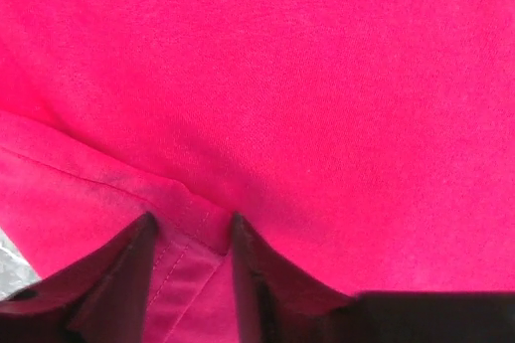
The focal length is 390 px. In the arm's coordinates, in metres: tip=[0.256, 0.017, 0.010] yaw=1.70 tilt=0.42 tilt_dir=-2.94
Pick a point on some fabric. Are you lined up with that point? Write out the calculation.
Fabric: pixel (317, 87)
Where the gripper would land: (190, 223)
Error right in the image ≈ 0.042 m
Error up in the image ≈ 0.052 m
Image right, in the arm's axes = (cos(yaw), sin(yaw)) = (cos(1.70), sin(1.70)) = (-0.129, 0.992)
Image up, in the arm's axes = (-sin(yaw), cos(yaw)) = (-0.992, -0.129)
Move = error right × image right + error up × image up = 0.042 × (-0.129, 0.992) + 0.052 × (-0.992, -0.129) = (-0.057, 0.035) m
Target = tip + move = (0.256, 0.017) + (-0.057, 0.035) = (0.199, 0.052) m
Length of the move = √((-0.057)² + 0.035²) = 0.067 m
Lined up (within 0.02 m)? 0.067 ≥ 0.02, so no
